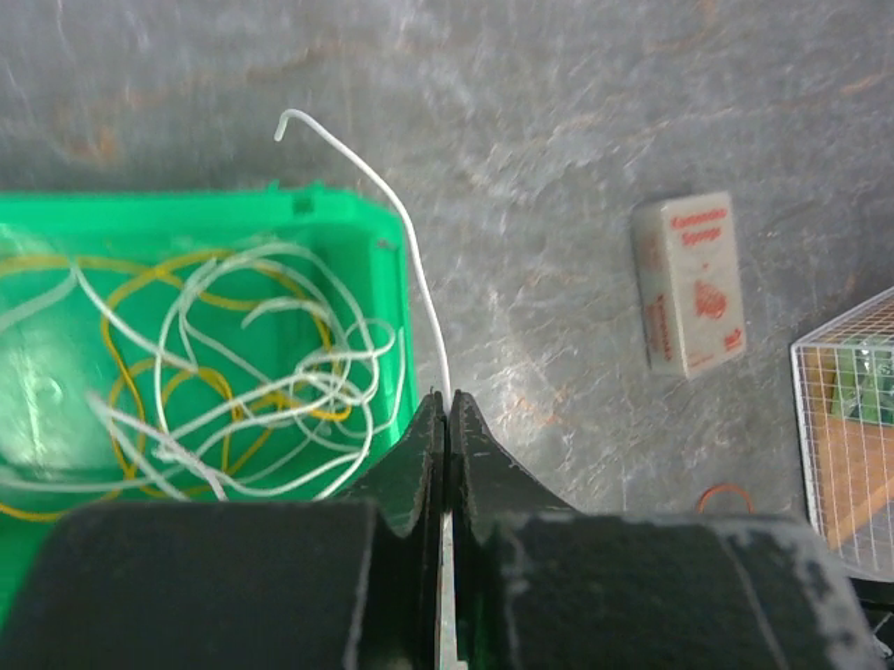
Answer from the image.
the sponge box estimated length: 110 millimeters
the sponge box compared to the green tray, nearer: The green tray
